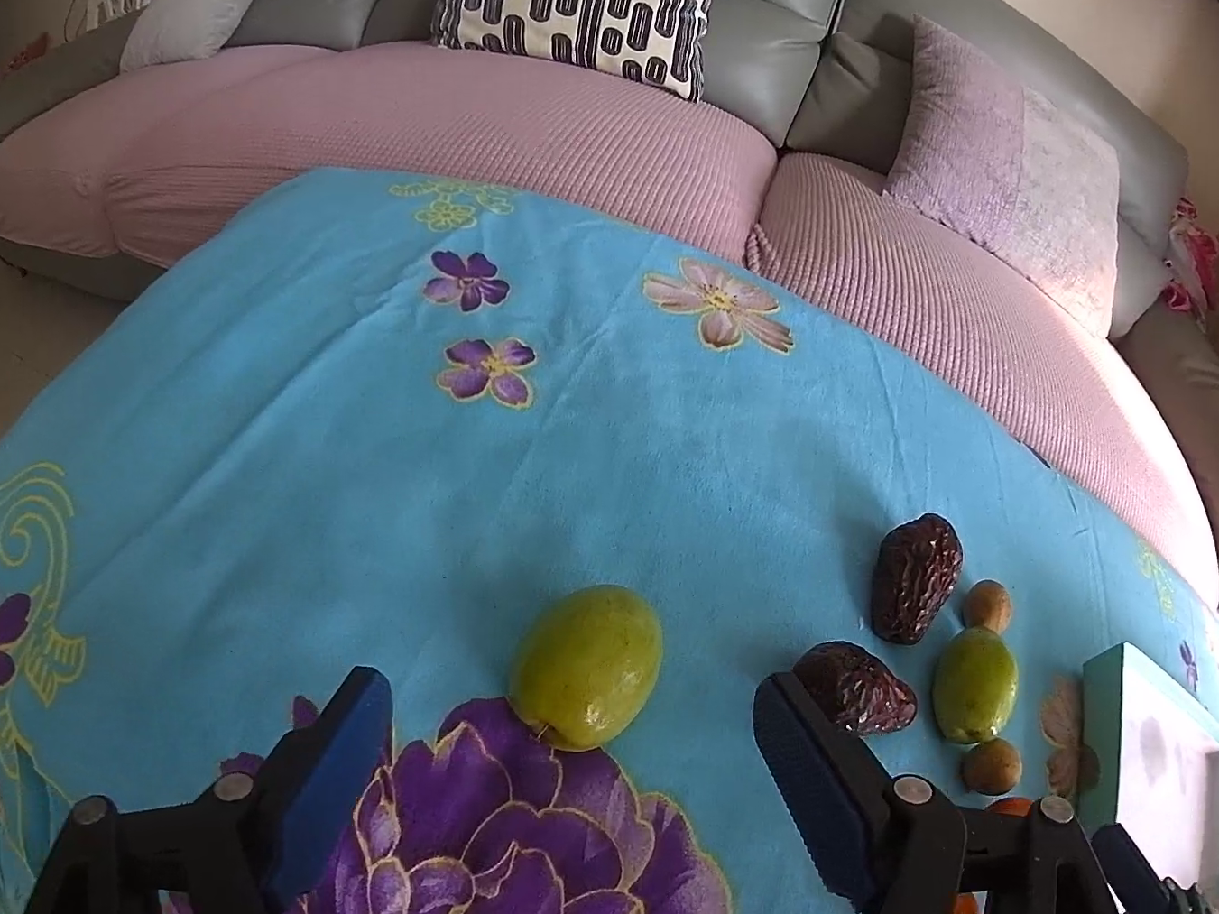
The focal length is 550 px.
From the image, the width of the yellow-green fruit at pixel column 586, row 670 is estimated at 3.8 centimetres.
Depth comparison of the blue flowered cloth and the yellow-green fruit at pixel column 586, row 670: the farther is the blue flowered cloth.
The segment joining the blue flowered cloth at pixel column 401, row 414 and the small brown fruit at pixel column 992, row 769 has a length of 27.2 centimetres.
